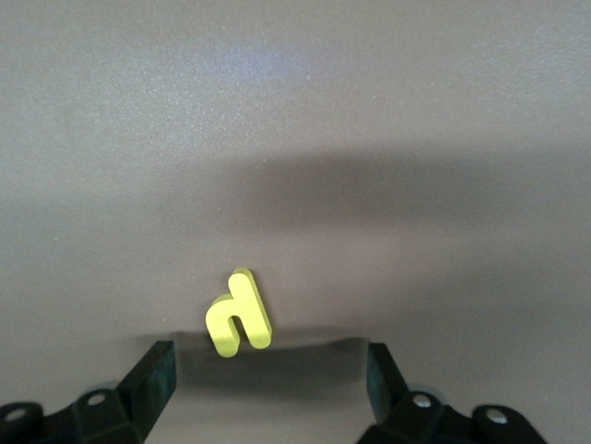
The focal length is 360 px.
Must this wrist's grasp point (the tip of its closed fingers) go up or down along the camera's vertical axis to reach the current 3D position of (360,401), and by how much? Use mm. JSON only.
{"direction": "down", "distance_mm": 20}

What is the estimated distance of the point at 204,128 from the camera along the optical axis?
134 mm

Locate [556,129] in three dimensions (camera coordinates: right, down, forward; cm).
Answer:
(9.7, -3.5, 13.2)

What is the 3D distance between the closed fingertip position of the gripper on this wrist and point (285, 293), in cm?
3.5

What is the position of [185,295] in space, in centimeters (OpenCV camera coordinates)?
(-4.7, 3.0, 14.9)

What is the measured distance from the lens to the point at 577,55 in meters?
0.13

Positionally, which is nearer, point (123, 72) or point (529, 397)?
point (123, 72)

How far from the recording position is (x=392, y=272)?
5.74 inches

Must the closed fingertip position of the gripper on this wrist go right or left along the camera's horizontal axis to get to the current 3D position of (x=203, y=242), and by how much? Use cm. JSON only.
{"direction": "left", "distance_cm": 2.7}

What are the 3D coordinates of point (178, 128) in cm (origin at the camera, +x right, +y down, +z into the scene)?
(-4.5, -3.6, 13.4)

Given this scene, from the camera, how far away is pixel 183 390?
15.9cm

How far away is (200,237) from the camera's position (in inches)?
5.65

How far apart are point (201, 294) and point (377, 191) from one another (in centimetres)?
8.3

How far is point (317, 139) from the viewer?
13.5 cm

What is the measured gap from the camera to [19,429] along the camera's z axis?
9.4 cm

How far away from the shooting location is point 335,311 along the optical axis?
150 mm

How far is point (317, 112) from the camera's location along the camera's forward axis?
0.13m

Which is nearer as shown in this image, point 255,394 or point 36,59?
point 36,59

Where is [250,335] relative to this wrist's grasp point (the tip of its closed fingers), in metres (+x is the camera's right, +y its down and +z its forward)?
(-0.008, -0.015, -0.020)

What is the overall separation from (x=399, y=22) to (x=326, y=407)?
159 millimetres

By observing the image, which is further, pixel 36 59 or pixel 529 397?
pixel 529 397

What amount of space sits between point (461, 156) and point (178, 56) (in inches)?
4.38

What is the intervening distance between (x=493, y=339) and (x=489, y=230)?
0.158 feet

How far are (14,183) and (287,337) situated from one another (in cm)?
12.6

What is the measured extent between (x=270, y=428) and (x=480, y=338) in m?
0.10
